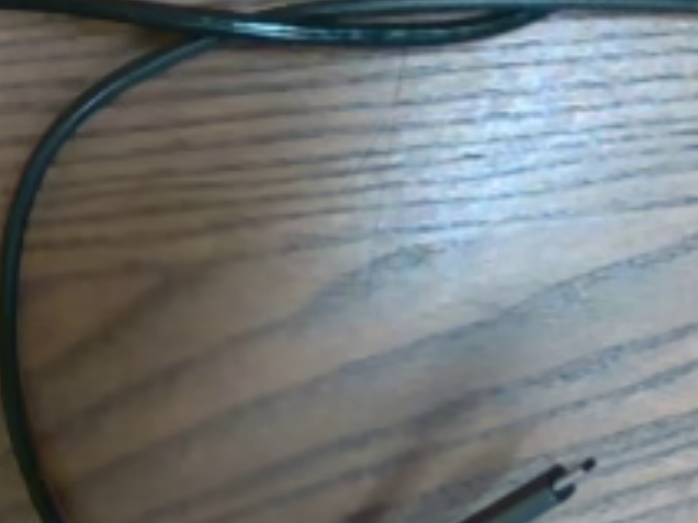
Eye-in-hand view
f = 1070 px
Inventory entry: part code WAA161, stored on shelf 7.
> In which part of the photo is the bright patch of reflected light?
The upper right
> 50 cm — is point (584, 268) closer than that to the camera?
Yep.
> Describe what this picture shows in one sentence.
A dark cable curves along the top and left of a wood-grain surface, and a dark, narrow object with a small tip pokes in at the bottom right.
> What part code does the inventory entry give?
WAA161
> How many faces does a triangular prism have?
Five
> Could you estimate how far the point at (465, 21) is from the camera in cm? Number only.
23.1
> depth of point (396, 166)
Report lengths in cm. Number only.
23.4
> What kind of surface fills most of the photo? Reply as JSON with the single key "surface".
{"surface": "wood-grain tabletop"}
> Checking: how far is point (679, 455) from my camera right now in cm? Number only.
23.6
